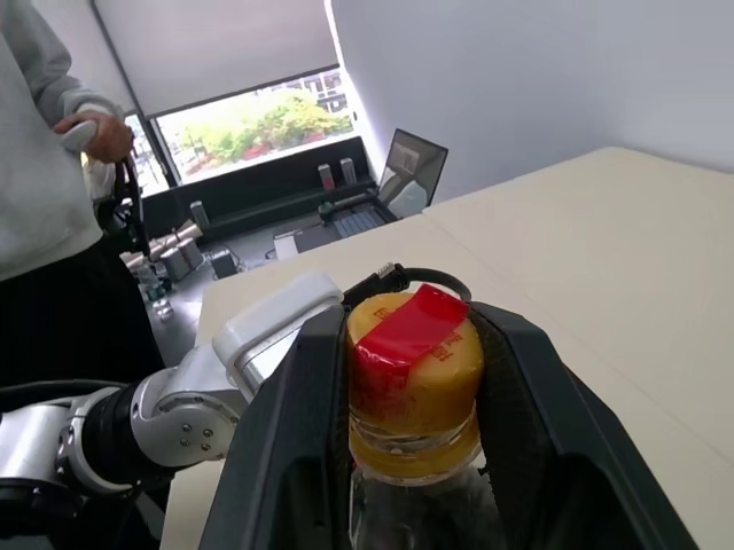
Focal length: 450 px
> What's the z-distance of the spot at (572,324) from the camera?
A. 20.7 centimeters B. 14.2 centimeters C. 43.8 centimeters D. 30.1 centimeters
C. 43.8 centimeters
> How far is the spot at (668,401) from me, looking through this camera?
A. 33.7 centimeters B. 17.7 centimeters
A. 33.7 centimeters
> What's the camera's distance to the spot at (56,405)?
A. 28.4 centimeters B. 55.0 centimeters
A. 28.4 centimeters
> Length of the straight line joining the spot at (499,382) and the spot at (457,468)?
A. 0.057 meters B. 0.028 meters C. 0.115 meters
B. 0.028 meters
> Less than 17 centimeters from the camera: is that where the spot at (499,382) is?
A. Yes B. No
A. Yes
